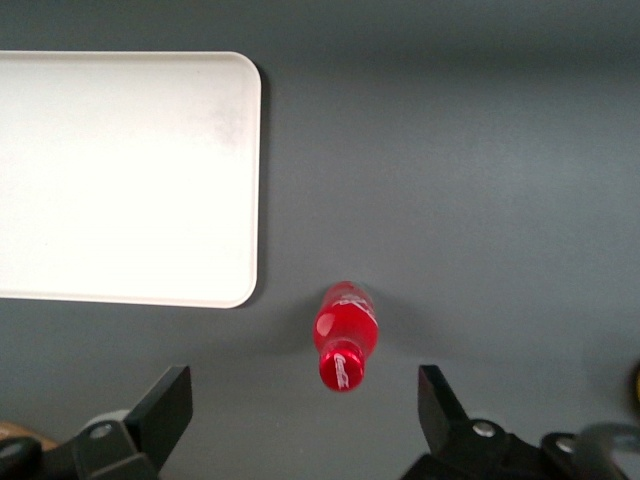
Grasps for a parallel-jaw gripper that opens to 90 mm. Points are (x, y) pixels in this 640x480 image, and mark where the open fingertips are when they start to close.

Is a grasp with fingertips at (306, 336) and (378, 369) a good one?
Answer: Yes

